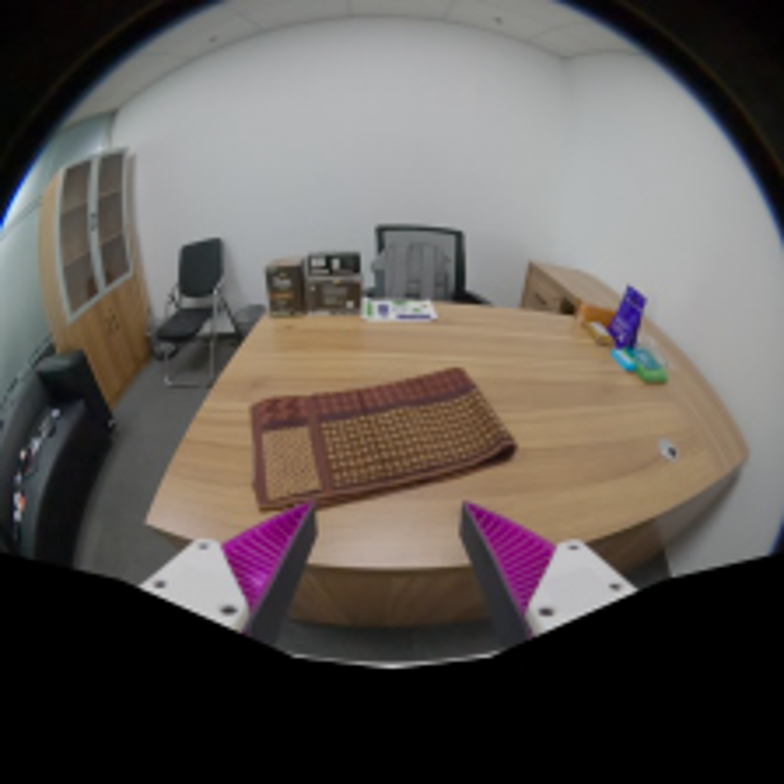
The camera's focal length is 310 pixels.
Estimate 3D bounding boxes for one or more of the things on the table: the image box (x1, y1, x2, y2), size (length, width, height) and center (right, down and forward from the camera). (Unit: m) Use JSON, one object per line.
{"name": "brown checkered cloth", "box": [252, 368, 514, 508], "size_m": [0.364, 0.187, 0.029], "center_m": [-0.024, 0.061, 0.444]}

